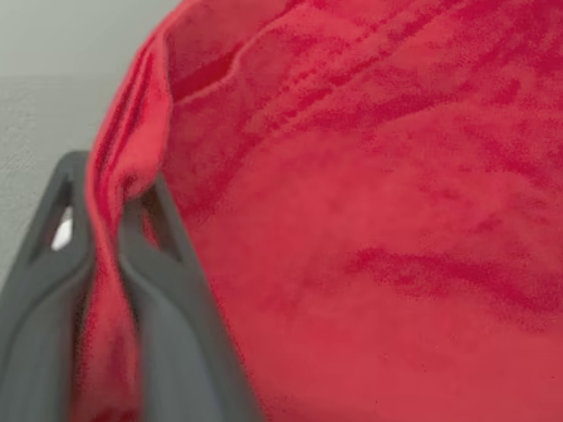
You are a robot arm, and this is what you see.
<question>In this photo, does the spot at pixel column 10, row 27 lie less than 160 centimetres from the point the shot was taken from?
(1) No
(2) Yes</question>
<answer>(2) Yes</answer>
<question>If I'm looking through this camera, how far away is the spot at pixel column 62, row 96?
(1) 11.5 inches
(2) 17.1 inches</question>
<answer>(2) 17.1 inches</answer>
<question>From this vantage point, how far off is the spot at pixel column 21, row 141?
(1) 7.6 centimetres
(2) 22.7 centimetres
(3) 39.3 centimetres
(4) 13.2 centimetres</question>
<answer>(3) 39.3 centimetres</answer>
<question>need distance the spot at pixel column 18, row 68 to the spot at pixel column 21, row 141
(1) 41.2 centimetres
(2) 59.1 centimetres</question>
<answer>(2) 59.1 centimetres</answer>
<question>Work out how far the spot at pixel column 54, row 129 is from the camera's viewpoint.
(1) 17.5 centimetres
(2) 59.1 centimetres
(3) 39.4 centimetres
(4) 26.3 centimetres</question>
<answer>(3) 39.4 centimetres</answer>
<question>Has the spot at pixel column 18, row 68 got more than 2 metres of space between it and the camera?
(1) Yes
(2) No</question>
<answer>(2) No</answer>
